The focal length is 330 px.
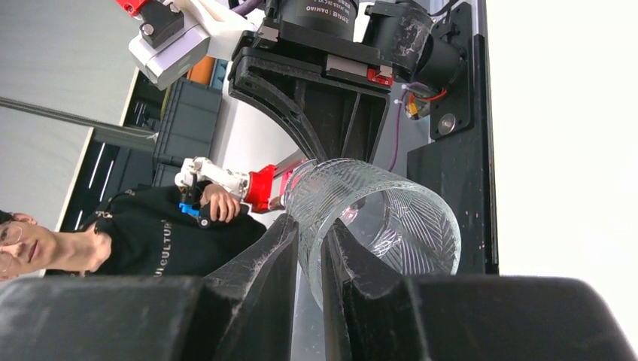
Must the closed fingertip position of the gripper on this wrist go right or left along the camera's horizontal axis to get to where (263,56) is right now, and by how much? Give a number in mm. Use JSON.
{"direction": "left", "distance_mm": 28}

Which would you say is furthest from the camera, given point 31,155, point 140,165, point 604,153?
point 140,165

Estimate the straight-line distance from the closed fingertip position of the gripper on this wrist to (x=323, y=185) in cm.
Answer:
1.8

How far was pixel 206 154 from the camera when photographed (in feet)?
6.62

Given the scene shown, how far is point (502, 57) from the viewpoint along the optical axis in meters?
0.39

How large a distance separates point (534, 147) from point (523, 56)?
11.5 centimetres

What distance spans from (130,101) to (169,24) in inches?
96.71

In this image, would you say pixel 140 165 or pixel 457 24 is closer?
pixel 457 24

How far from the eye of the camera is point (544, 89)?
0.34m

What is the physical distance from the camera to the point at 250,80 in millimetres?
186

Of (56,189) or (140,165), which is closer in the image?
(56,189)

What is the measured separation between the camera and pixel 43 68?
2.06 metres

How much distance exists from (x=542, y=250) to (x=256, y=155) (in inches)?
55.42

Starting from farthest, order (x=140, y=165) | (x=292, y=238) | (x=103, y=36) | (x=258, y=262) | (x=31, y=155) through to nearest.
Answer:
(x=140, y=165) → (x=103, y=36) → (x=31, y=155) → (x=292, y=238) → (x=258, y=262)

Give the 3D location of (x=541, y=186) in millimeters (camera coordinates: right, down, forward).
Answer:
(224, 8, 320)

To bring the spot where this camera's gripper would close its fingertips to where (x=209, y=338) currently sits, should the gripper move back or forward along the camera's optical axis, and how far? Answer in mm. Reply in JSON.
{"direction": "back", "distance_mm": 114}

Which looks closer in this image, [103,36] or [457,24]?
[457,24]

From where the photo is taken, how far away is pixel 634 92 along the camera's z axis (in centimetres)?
26.8

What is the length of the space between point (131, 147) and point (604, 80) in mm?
2494

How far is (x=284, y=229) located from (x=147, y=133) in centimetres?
245.2

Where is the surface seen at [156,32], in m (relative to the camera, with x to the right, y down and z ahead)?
(-0.088, -0.080, 0.176)

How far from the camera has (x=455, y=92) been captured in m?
0.44

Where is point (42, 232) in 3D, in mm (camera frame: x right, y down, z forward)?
(-820, 159, 960)

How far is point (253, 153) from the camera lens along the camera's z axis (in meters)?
1.66

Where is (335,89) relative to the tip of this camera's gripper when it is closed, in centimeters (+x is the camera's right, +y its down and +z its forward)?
(1.5, -7.6, 6.1)

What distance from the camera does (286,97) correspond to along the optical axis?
19.5 cm
